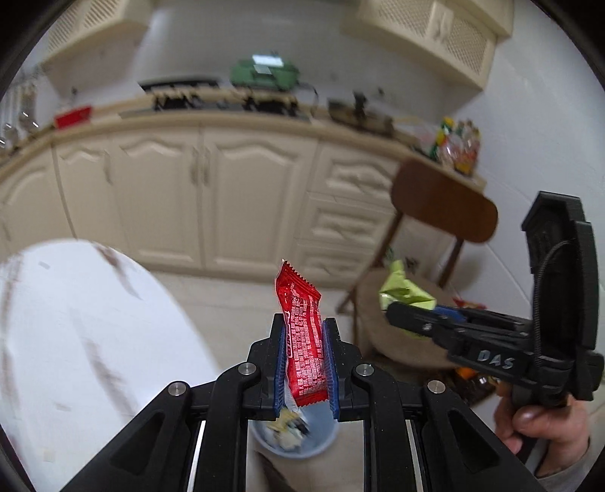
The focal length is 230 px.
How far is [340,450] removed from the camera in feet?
2.31

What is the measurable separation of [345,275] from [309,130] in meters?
0.74

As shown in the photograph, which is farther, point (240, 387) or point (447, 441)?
point (240, 387)

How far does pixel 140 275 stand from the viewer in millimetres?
223

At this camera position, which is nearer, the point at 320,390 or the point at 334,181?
the point at 320,390

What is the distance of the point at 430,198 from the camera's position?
683 millimetres

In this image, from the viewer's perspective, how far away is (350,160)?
819mm

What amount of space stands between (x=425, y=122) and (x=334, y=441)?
5.532 ft

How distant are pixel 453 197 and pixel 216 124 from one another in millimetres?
840

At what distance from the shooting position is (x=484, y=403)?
758mm

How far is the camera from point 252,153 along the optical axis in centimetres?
77.5

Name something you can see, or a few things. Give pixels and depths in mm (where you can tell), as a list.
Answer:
- pale blue waste bin (321, 443): 678 mm
- wooden chair (442, 212): 705 mm
- round marble table (76, 333)
- red snack wrapper (303, 337): 105 mm
- green wrapper (403, 293)

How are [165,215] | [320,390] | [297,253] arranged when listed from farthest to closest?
[297,253]
[165,215]
[320,390]

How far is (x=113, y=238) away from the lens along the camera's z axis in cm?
93.5

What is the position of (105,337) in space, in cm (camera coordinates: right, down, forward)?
(-18.3, 6.0, 16.3)

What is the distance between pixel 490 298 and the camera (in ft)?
2.94

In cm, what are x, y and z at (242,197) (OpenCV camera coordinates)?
(-24.1, -29.0, 89.7)

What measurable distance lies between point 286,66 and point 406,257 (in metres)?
1.00
